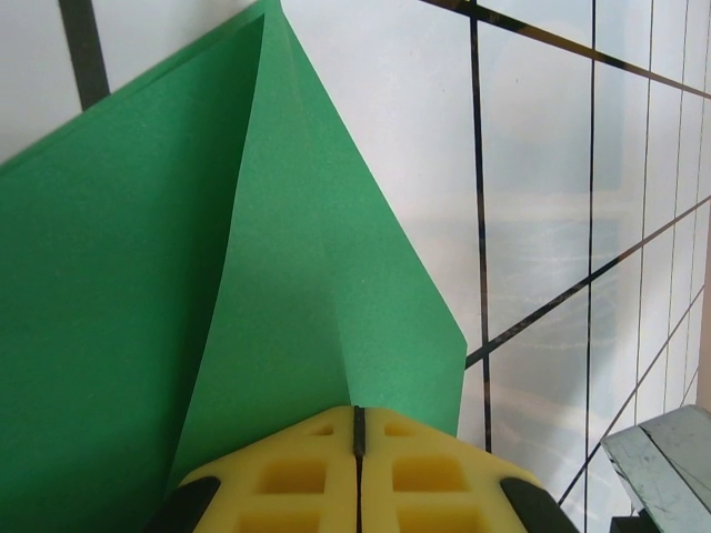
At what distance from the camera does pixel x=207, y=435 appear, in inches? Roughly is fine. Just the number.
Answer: 3
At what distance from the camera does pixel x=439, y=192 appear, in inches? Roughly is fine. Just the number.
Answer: 5
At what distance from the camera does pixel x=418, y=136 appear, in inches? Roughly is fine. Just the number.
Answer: 4
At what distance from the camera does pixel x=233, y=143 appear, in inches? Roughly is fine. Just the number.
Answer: 3
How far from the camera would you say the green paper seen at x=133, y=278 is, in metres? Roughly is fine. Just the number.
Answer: 0.06
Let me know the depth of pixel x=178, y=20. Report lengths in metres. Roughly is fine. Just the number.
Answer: 0.07
